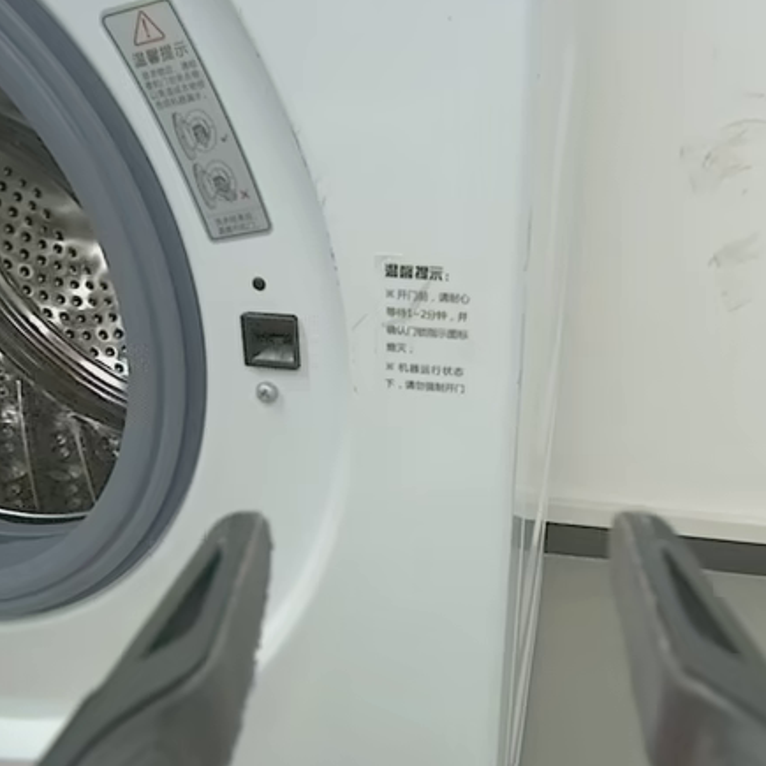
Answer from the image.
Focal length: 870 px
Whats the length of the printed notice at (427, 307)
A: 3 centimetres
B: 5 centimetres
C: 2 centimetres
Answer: B: 5 centimetres
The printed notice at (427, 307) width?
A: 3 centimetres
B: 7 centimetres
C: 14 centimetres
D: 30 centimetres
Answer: A: 3 centimetres
